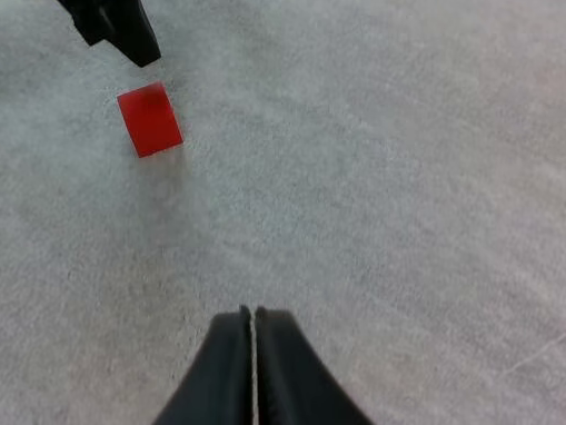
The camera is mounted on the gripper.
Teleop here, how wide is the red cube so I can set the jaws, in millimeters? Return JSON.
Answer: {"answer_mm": 39}
